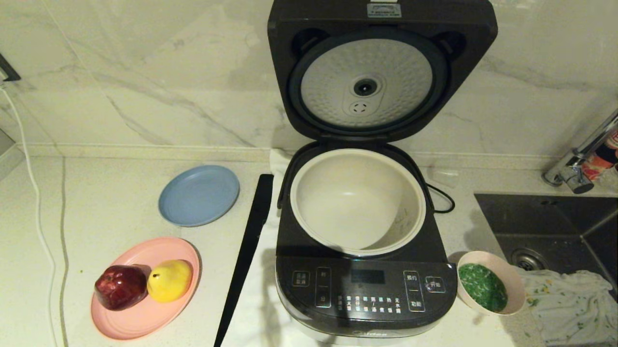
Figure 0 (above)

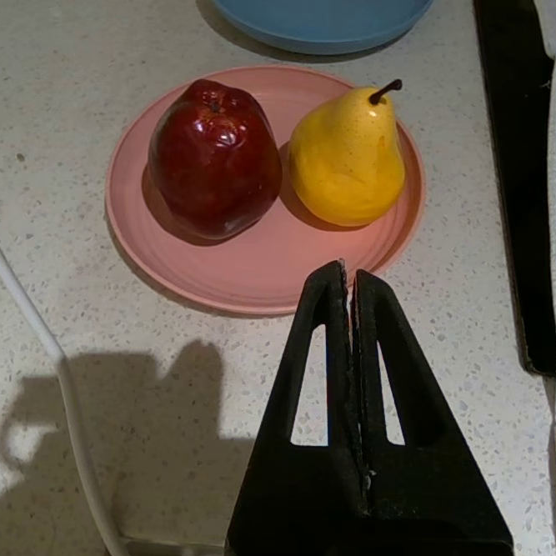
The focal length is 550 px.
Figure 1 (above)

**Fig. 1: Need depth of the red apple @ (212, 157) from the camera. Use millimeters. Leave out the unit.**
275

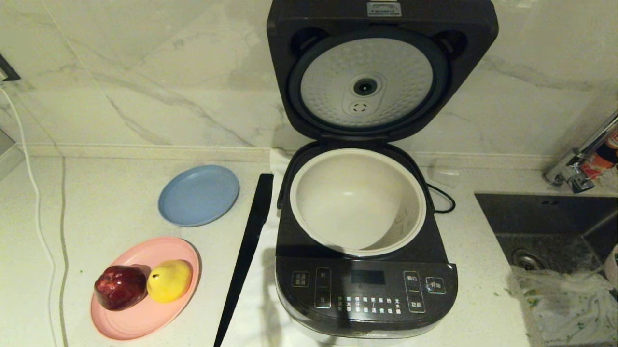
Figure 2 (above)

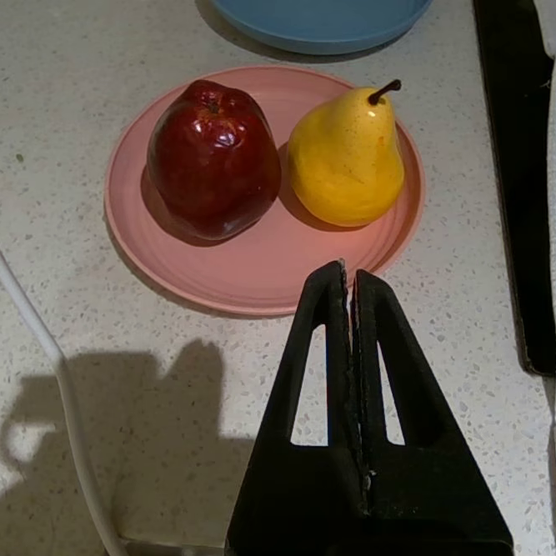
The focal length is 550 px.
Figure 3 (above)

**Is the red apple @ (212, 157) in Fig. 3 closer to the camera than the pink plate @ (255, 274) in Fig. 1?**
Yes

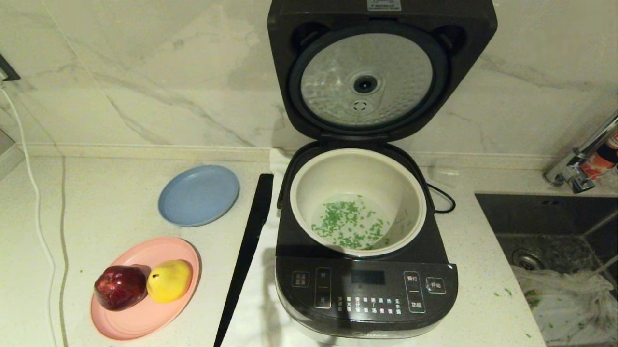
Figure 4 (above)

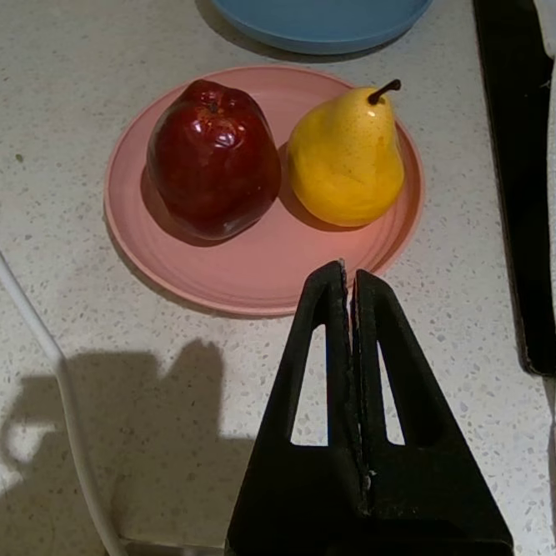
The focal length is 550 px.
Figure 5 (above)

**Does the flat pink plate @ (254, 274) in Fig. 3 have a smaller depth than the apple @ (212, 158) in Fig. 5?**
No

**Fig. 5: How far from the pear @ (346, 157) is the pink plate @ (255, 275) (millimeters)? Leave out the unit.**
86

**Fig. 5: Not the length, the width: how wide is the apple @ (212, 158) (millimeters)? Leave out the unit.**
70

